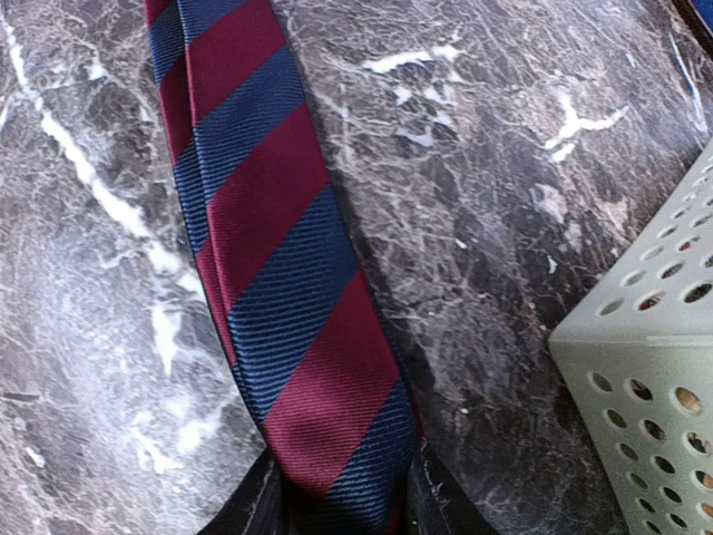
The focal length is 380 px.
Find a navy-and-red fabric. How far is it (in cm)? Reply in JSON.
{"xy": [320, 378], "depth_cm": 8.4}
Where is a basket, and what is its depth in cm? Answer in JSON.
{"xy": [632, 351], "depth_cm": 7.1}
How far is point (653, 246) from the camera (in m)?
0.10
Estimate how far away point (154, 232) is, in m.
0.10
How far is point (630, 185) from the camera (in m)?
0.13
